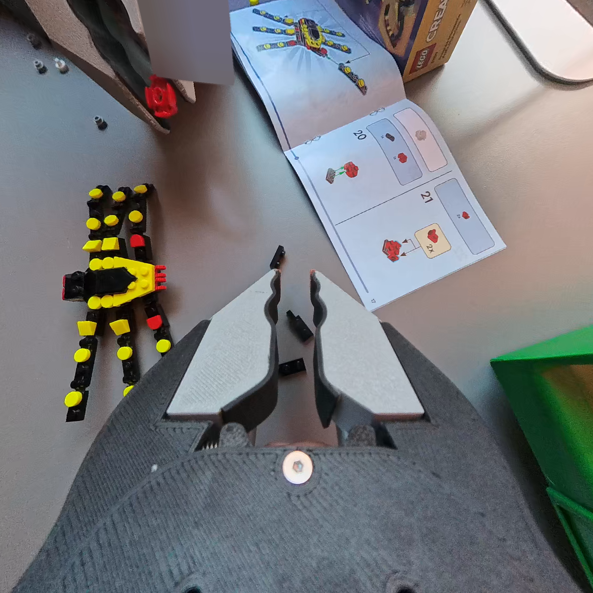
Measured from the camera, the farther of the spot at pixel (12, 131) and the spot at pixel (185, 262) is the spot at pixel (12, 131).
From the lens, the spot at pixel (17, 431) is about 15.7 cm away.
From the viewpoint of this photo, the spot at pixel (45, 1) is 11.1 cm away.
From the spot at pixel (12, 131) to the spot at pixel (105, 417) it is 24.1 cm.
